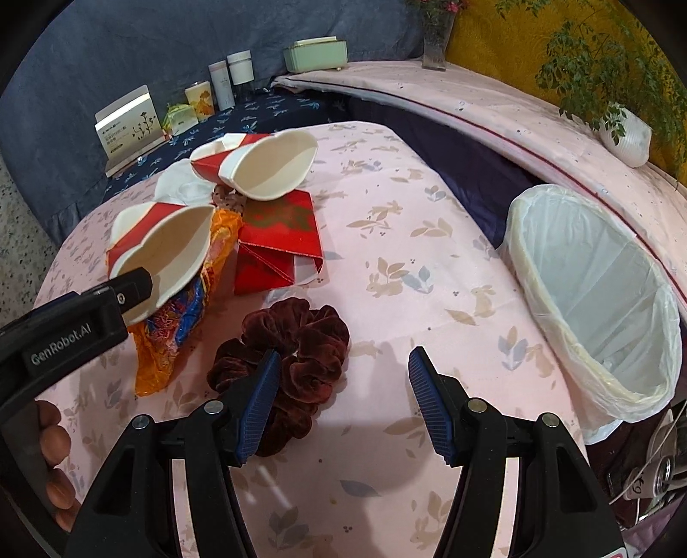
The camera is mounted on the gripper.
What's the camera depth reading for the surface at (188, 368)? (in millimetres) Return JSON.
Answer: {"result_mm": 148}
What's the camera depth reading for the surface at (294, 65)? (in millimetres) Return JSON.
Answer: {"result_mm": 612}
What's the camera depth reading for the surface at (319, 475)? (in millimetres) Return JSON.
Answer: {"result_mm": 111}
What's the camera depth reading for the surface at (318, 340)? (in millimetres) Return JSON.
Answer: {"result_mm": 132}
What's the camera depth reading for the surface at (291, 454)? (in millimetres) Return JSON.
Answer: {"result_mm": 118}
What's the camera depth reading for the surface at (512, 182)? (in millimetres) Return JSON.
Answer: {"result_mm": 409}
